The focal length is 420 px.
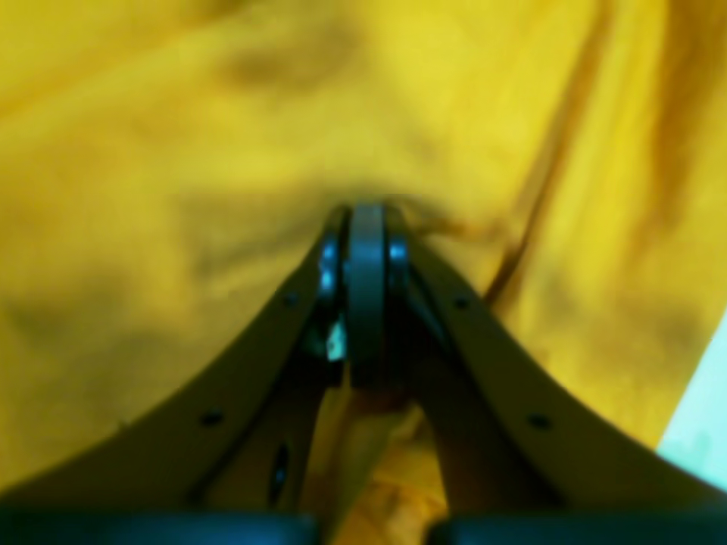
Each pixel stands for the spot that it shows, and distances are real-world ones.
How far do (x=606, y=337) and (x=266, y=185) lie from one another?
109mm

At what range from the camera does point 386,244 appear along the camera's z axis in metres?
0.097

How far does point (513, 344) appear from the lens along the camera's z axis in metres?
0.072

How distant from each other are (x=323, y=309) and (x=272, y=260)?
0.131 feet

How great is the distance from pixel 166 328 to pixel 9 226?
5.1cm

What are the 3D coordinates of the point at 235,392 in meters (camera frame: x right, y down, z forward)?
(-0.019, 0.018, 0.062)

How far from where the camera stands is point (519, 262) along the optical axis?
118 millimetres

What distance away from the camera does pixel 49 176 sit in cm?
11.6

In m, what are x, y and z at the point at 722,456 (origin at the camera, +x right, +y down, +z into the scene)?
(0.112, 0.058, 0.125)

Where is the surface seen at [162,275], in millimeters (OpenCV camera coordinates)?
(-58, 1, 121)

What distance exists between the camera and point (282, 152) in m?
0.118

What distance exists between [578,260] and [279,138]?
9.2 centimetres

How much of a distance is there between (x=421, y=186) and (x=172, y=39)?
7.7 centimetres

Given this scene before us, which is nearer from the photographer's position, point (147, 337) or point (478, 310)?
point (478, 310)

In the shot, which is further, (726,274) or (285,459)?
(726,274)

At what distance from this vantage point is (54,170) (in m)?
0.116

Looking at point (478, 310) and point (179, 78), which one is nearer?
point (478, 310)

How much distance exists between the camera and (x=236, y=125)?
0.382 ft

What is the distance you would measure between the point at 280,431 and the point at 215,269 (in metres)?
0.065

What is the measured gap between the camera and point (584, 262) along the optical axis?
0.117m

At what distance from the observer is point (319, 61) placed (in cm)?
11.3
